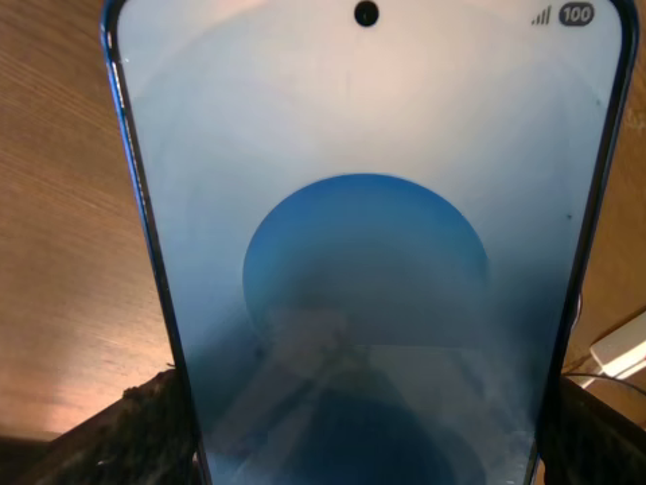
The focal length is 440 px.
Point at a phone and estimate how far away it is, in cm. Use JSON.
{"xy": [370, 139], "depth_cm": 6.8}
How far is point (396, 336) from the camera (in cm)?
8.2
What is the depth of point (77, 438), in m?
0.063
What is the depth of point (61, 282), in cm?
26.0
